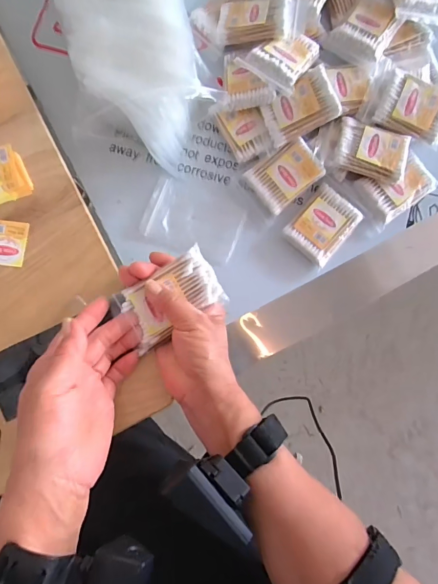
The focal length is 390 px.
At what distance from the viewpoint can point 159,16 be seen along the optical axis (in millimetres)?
380

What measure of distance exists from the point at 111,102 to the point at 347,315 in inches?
26.87

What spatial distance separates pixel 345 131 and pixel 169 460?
0.38 m

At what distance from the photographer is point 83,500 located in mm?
263

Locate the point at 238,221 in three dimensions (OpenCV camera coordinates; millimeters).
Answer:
(21, -78, 429)

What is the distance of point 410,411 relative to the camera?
0.88 metres

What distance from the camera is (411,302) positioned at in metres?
0.88

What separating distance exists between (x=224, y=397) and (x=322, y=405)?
0.63 meters

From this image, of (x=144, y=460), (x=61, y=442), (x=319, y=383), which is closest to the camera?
(x=61, y=442)

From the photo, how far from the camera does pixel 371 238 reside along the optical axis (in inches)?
16.91

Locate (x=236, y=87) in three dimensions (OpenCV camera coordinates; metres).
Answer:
(0.018, -0.217, 0.412)

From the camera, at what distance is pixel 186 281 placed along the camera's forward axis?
34.5 centimetres

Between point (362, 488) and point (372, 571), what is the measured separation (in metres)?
0.67

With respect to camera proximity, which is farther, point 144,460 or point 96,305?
point 144,460

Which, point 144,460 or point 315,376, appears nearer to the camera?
point 144,460

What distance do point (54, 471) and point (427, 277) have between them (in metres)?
0.86

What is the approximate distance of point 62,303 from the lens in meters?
0.36

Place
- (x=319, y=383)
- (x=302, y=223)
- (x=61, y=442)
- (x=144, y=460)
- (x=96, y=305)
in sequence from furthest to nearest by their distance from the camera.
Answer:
1. (x=319, y=383)
2. (x=302, y=223)
3. (x=144, y=460)
4. (x=96, y=305)
5. (x=61, y=442)

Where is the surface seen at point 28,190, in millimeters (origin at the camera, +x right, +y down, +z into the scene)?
(-183, -97, 370)

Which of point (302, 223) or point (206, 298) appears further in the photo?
point (302, 223)

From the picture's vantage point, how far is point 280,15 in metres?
0.40

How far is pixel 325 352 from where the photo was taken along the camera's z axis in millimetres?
873

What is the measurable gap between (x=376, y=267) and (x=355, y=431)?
1.207ft
